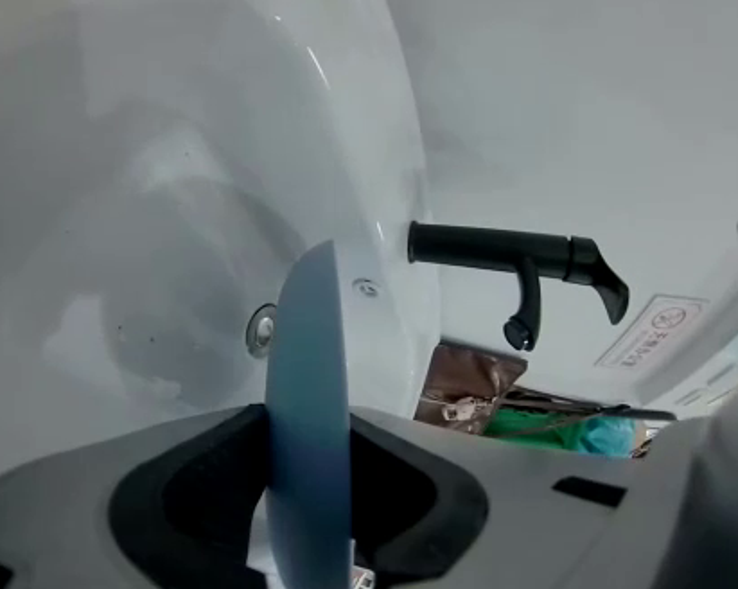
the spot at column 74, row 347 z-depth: 9.4 centimeters
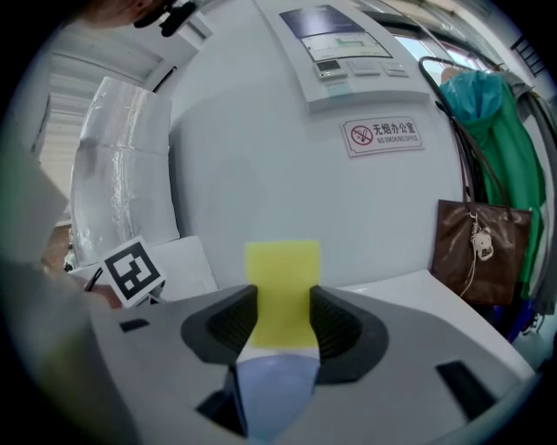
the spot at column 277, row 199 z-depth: 39.5 centimeters
